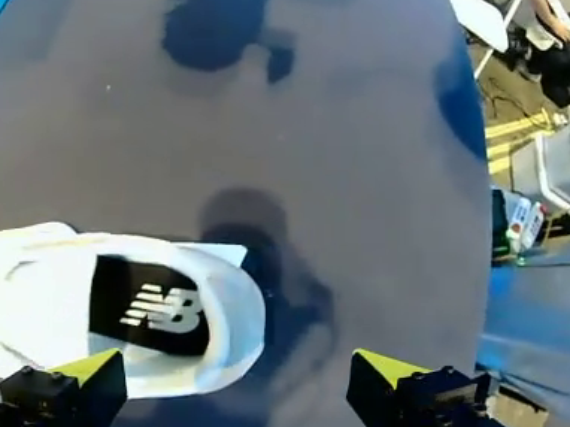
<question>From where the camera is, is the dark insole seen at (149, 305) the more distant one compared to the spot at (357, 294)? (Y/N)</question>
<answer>N</answer>
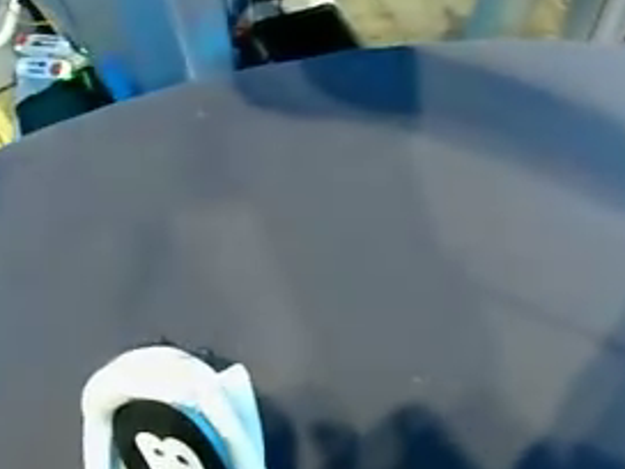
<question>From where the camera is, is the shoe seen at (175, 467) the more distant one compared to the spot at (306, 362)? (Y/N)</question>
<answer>N</answer>
